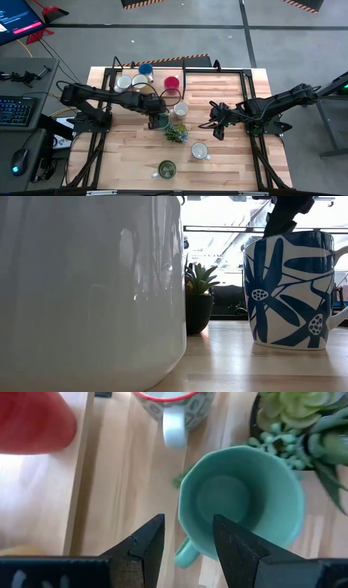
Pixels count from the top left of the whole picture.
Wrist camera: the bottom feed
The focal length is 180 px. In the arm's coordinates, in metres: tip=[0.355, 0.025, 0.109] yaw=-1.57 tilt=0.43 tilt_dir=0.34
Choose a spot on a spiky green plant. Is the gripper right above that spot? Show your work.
Spiky green plant: pixel (304, 419)
Spot straight below the gripper: (194, 517)
Error right in the image ≈ 0.088 m
Error up in the image ≈ 0.079 m
Image right, in the arm's axes = (cos(yaw), sin(yaw)) = (cos(-1.57), sin(-1.57)) = (0.001, -1.000)
Image up, in the arm's axes = (-sin(yaw), cos(yaw)) = (1.000, 0.001)
Move = error right × image right + error up × image up = 0.088 × (0.001, -1.000) + 0.079 × (1.000, 0.001) = (0.079, -0.088) m
Target = tip + move = (0.355, 0.025) + (0.079, -0.088) = (0.434, -0.063) m
Length of the move = √(0.079² + (-0.088)²) = 0.118 m
Lined up (within 0.02 m)? 0.118 ≥ 0.02, so no
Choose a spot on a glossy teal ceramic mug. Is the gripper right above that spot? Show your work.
Glossy teal ceramic mug: pixel (243, 501)
Spot straight below the gripper: (194, 517)
Error right in the image ≈ 0.054 m
Error up in the image ≈ 0.014 m
Image right, in the arm's axes = (cos(yaw), sin(yaw)) = (cos(-1.57), sin(-1.57)) = (0.001, -1.000)
Image up, in the arm's axes = (-sin(yaw), cos(yaw)) = (1.000, 0.001)
Move = error right × image right + error up × image up = 0.054 × (0.001, -1.000) + 0.014 × (1.000, 0.001) = (0.014, -0.054) m
Target = tip + move = (0.355, 0.025) + (0.014, -0.054) = (0.369, -0.029) m
Length of the move = √(0.014² + (-0.054)²) = 0.056 m
Lined up (within 0.02 m)? 0.056 ≥ 0.02, so no
